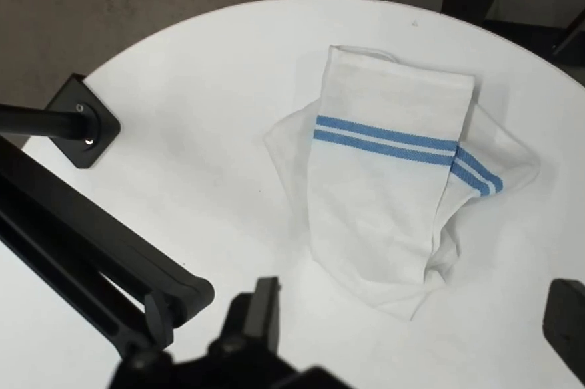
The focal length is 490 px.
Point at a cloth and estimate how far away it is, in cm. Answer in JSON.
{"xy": [384, 193], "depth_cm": 51.2}
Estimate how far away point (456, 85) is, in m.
0.482
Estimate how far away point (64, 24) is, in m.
1.424
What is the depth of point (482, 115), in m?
0.481
